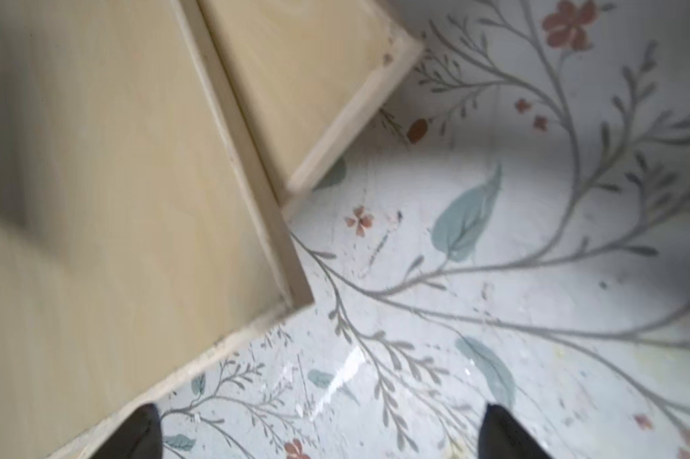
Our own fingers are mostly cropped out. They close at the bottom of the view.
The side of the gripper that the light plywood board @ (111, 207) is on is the left.
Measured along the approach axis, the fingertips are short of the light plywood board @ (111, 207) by 2.8 in.
